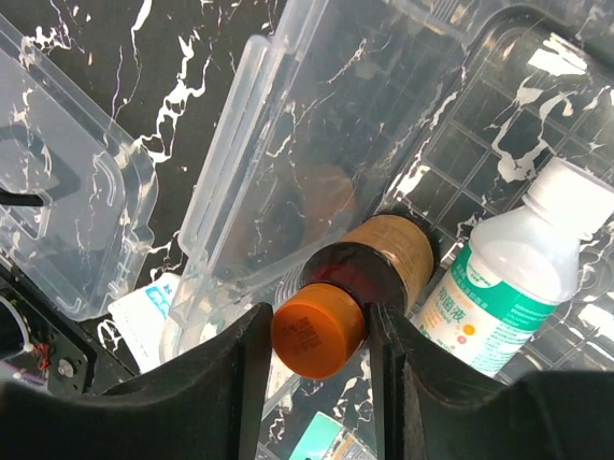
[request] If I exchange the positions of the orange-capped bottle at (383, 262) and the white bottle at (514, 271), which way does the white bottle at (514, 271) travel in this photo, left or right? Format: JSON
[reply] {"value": "left"}
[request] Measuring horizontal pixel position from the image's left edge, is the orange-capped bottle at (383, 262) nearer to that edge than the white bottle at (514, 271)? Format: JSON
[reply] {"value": "yes"}
